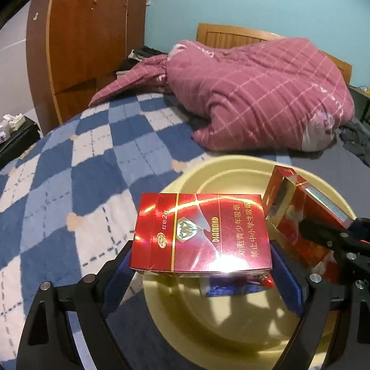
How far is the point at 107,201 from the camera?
0.223 m

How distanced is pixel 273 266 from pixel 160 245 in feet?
0.221

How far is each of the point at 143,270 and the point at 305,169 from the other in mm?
346

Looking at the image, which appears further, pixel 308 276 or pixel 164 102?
pixel 164 102

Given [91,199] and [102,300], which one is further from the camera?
[91,199]

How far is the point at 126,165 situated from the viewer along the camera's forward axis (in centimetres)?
28.1

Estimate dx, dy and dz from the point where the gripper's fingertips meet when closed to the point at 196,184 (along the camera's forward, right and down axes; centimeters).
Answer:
(8.0, 0.1, -4.3)

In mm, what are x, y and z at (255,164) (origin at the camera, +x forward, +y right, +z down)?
(235, 100, -30)

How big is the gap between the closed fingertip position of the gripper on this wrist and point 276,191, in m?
0.086

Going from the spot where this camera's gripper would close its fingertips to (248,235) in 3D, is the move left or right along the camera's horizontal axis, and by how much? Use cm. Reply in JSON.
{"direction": "right", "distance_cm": 2.5}

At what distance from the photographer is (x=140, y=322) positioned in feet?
0.393

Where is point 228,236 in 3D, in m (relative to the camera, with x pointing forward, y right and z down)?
(0.099, 0.026, 0.030)

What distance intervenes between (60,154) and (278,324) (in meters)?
0.451

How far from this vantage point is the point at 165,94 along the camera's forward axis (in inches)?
23.37

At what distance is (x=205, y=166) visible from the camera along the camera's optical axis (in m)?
0.225

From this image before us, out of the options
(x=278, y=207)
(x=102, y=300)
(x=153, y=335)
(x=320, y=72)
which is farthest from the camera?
(x=320, y=72)

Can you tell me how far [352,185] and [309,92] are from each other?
0.757 ft

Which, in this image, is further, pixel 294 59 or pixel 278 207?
pixel 294 59

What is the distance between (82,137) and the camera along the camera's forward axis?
0.355 m

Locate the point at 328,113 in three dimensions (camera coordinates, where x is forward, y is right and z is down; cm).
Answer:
(24.0, 27.7, -14.9)

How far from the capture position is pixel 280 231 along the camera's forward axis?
150 mm

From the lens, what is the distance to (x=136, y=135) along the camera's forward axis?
1.169ft

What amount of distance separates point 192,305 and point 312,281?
9.3cm

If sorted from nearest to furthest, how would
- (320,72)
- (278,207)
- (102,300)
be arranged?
(102,300), (278,207), (320,72)

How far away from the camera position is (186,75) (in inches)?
13.48

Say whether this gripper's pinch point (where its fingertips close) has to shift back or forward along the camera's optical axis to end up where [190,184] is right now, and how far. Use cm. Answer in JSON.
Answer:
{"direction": "forward", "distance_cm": 7.7}

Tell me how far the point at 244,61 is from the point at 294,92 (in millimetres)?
267
